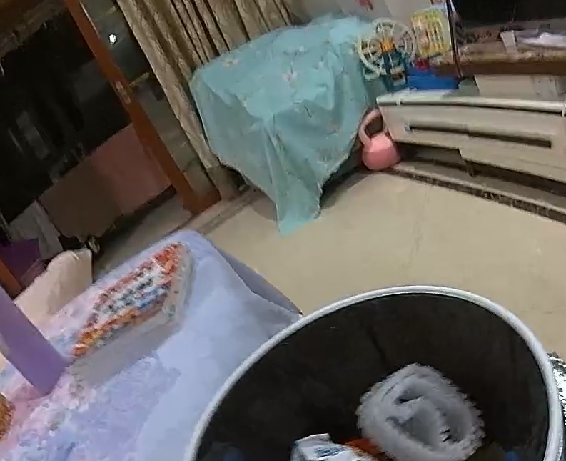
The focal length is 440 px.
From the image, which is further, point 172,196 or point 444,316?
point 172,196

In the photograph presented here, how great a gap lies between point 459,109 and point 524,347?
1.333 meters

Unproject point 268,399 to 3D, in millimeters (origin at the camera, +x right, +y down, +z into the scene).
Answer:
(-11, 105, 262)

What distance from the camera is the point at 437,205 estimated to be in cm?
144.8

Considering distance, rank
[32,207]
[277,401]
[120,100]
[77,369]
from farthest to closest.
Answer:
1. [32,207]
2. [120,100]
3. [77,369]
4. [277,401]

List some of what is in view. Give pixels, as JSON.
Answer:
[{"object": "foam net", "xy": [420, 424]}, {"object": "trash bin", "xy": [545, 388]}]

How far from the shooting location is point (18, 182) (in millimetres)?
3367

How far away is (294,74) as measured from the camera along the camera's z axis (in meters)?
1.966

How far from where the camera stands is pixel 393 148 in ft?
6.162

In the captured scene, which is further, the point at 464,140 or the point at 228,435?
the point at 464,140

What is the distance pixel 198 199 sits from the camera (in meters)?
2.888

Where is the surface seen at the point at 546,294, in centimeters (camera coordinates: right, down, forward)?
(58.4, 12.2, 84.8)

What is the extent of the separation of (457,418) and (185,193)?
2.803 metres

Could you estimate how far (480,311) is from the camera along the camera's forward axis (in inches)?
8.61

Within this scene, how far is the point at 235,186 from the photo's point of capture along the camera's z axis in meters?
2.753

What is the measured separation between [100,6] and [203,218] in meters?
1.664

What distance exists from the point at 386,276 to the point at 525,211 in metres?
0.462

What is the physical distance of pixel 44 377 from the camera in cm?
51.4
